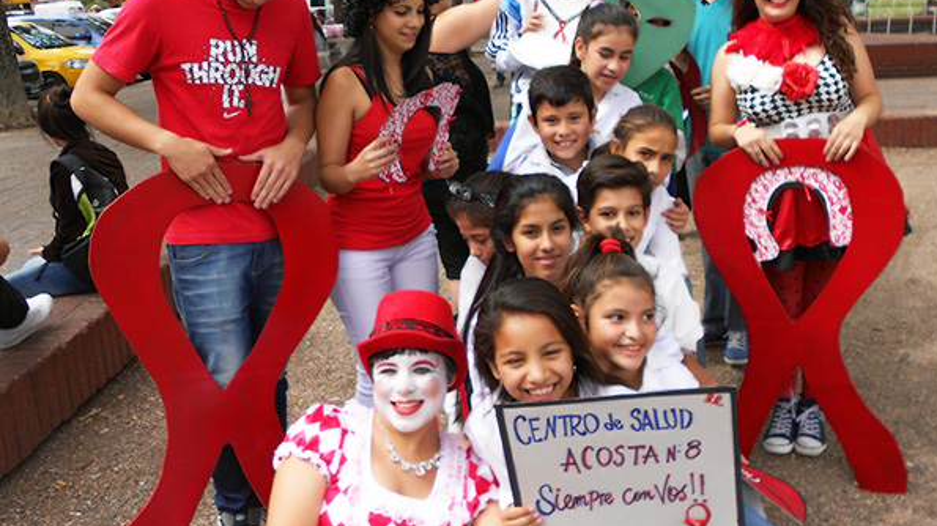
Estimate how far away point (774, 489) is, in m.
2.254
